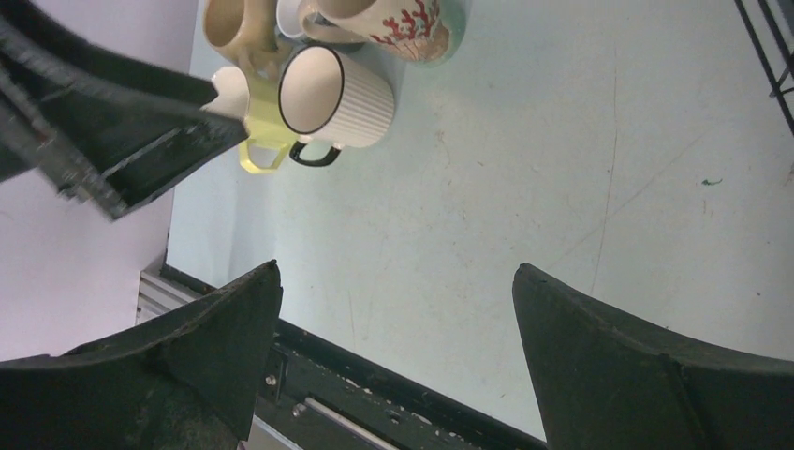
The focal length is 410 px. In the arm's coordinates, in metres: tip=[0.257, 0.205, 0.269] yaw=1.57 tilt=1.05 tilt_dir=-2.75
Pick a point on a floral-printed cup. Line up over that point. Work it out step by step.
Floral-printed cup: at (401, 23)
Going straight down, the gripper lands at: (554, 254)
Offset right in the picture ~ -0.097 m
Offset up in the picture ~ 0.192 m
Picture right, in the arm's axes = (cos(yaw), sin(yaw)) = (cos(1.57), sin(1.57)) = (0.001, 1.000)
Picture up, in the arm's axes = (-sin(yaw), cos(yaw)) = (-1.000, 0.001)
Move = offset right * picture right + offset up * picture up = -0.097 * (0.001, 1.000) + 0.192 * (-1.000, 0.001) = (-0.192, -0.097) m
Goal = tip + move = (0.257, 0.205) + (-0.192, -0.097) = (0.065, 0.108) m
Distance to move = sqrt((-0.192)**2 + (-0.097)**2) = 0.215 m
Lined up already (within 0.02 m)? 0.215 >= 0.02, so no
